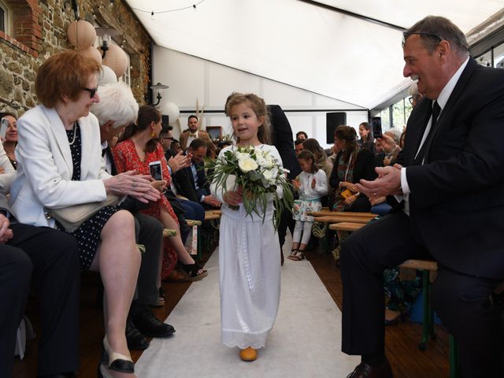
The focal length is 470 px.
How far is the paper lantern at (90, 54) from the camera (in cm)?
660.9
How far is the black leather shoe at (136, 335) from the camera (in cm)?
250.4
